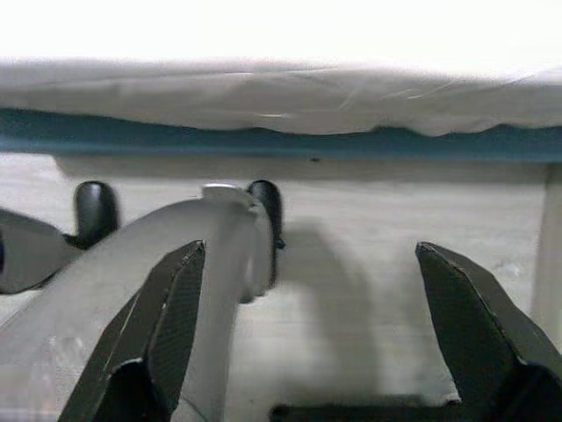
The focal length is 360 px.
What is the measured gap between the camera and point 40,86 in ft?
0.92

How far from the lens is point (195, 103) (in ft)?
0.96

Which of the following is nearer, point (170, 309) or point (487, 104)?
point (170, 309)

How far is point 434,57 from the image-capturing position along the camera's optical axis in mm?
247

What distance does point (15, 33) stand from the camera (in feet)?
0.81

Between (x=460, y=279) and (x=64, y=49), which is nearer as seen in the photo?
(x=460, y=279)

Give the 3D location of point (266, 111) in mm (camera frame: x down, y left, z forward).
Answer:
(-81, 12, 304)

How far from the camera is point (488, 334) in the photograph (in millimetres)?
74

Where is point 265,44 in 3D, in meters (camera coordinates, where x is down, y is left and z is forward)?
(-0.112, 0.011, 0.245)

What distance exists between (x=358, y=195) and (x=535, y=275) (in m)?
0.37

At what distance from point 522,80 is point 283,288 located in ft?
1.64

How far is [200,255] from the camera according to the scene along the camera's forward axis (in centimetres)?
10.8

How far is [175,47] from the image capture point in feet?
0.81

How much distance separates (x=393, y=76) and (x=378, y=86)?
0.042ft

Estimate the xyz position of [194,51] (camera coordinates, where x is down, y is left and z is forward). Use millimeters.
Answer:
(-108, 60, 248)

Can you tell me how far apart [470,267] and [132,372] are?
80 mm

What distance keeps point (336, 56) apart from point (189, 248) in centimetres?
19.5

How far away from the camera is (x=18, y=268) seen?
351mm

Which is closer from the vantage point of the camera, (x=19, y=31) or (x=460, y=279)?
(x=460, y=279)

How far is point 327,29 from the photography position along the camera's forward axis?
0.24 metres

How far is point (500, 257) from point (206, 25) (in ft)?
2.14
